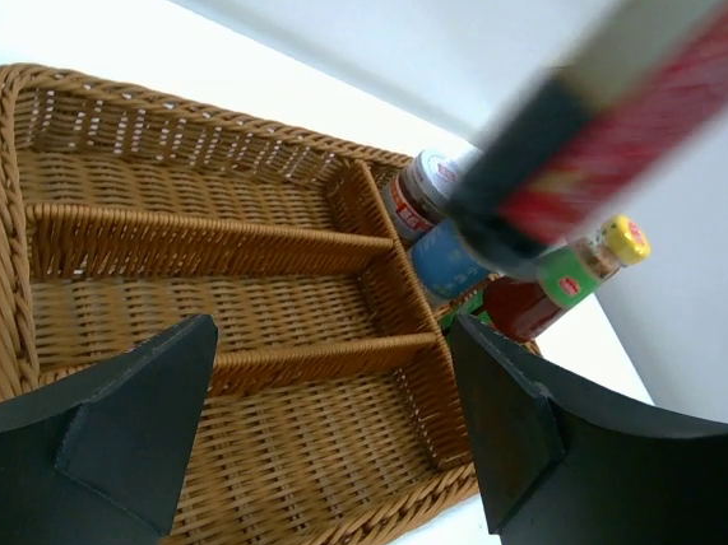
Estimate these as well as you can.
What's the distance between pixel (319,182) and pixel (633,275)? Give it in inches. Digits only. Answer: 23.6
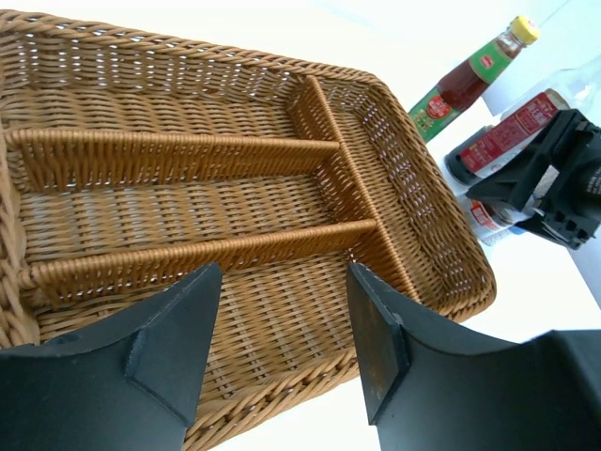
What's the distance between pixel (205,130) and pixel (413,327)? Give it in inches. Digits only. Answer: 12.0
